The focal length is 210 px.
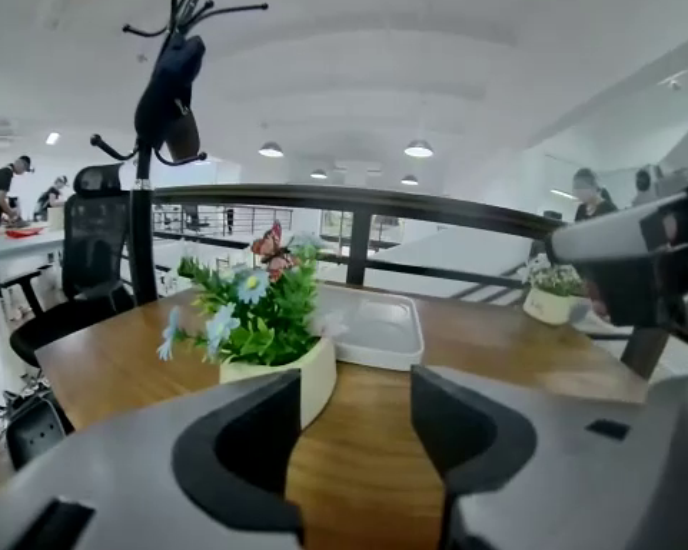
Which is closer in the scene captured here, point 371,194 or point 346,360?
point 346,360

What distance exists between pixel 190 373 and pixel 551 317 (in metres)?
0.74

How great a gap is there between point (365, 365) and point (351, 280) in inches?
17.89

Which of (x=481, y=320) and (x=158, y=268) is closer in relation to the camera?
(x=481, y=320)

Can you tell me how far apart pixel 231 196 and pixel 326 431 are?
0.83 m

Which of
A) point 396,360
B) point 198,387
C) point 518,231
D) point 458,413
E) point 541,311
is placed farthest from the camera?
point 518,231

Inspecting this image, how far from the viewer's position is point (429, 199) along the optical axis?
1.964 feet

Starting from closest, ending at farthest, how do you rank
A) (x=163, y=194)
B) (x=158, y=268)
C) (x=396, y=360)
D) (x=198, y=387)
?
(x=198, y=387), (x=396, y=360), (x=163, y=194), (x=158, y=268)

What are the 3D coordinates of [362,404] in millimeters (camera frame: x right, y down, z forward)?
(19, 142, 216)

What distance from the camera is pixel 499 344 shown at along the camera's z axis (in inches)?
13.56

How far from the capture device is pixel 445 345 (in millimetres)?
342

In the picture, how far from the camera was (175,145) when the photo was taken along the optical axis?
0.40 meters

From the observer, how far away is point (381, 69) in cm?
262.2

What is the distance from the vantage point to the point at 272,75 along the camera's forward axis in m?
2.80

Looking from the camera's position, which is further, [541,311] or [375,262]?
[375,262]

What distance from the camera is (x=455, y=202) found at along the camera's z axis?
0.58 m

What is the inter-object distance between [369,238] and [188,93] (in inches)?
24.52

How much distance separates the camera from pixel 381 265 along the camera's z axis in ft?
2.31

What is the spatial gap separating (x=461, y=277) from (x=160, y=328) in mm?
778

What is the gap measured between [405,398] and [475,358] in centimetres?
16.2

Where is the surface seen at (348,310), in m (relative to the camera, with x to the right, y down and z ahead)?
(0.008, 0.068, 0.413)

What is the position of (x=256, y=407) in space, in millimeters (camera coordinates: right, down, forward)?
(-34, 52, 74)

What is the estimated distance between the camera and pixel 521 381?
0.792 ft
